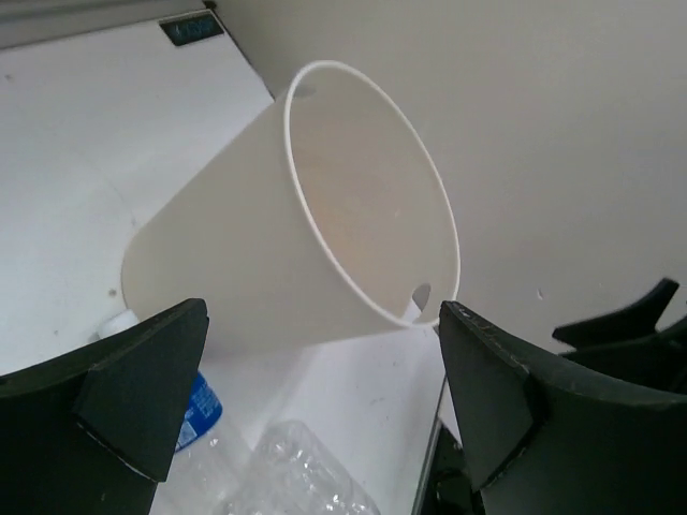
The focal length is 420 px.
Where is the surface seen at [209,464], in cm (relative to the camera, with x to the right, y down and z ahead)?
(-11.6, 18.7, 38.6)

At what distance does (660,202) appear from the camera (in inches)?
22.70

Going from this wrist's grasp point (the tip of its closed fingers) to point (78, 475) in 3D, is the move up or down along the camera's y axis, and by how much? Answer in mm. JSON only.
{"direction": "down", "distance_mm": 24}

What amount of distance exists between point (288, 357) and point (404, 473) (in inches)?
10.12

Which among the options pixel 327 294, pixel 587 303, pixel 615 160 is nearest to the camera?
pixel 327 294

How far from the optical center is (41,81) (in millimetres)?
378

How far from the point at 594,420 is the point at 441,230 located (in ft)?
1.04

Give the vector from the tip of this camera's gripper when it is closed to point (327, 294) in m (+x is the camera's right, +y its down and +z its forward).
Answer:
(0.001, 0.002, 0.095)

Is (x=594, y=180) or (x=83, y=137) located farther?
(x=594, y=180)

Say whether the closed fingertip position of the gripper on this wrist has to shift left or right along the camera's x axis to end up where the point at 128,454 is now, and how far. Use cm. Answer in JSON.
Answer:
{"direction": "left", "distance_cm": 4.3}

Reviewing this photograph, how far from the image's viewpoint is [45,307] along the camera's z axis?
32.6 cm

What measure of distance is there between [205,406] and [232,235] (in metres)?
0.15

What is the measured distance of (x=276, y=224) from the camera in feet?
0.79

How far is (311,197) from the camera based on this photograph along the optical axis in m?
0.41

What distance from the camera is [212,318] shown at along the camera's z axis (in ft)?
1.06

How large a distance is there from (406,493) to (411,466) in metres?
0.04

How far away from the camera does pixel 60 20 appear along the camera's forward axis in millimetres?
413

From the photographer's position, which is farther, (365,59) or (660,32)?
(365,59)

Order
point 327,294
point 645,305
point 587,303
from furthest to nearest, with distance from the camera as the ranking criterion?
point 587,303 > point 645,305 > point 327,294

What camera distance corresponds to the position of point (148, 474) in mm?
107

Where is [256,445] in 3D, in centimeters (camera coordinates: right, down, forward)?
(-8.1, 18.8, 42.7)

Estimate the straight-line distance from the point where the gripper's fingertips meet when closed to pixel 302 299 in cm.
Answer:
11.2

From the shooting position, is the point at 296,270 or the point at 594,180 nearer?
the point at 296,270

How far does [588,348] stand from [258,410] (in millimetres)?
349

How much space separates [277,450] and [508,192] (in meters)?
0.50

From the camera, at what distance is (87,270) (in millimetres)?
356

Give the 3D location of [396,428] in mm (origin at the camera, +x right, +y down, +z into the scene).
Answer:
(89, 242, 608)
